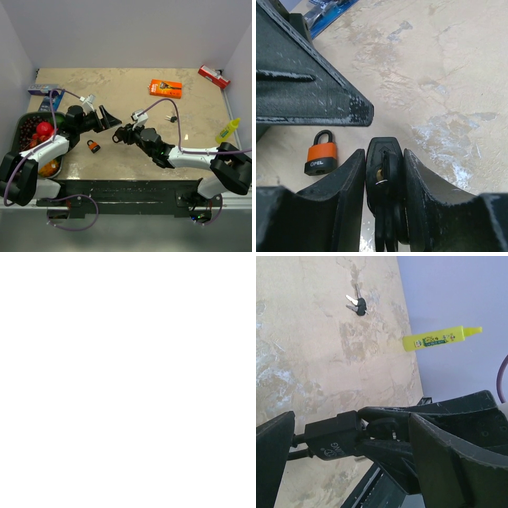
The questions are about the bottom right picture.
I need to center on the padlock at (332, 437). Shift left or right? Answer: Left
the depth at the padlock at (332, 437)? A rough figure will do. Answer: 17 centimeters
